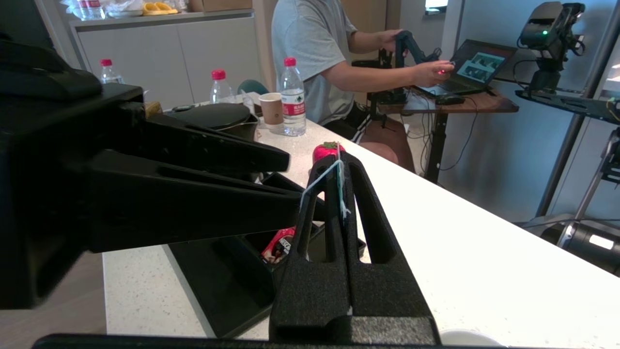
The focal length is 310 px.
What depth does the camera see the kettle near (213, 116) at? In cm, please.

Looks like 51.9cm.

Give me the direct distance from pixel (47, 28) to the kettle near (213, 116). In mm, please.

Around 1933mm, point to point.

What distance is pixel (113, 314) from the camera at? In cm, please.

It's about 41.8cm away.

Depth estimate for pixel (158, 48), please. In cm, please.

Depth: 191.7cm.

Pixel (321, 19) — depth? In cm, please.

Roughly 117.9cm from the viewpoint.

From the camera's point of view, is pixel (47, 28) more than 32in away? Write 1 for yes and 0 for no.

1

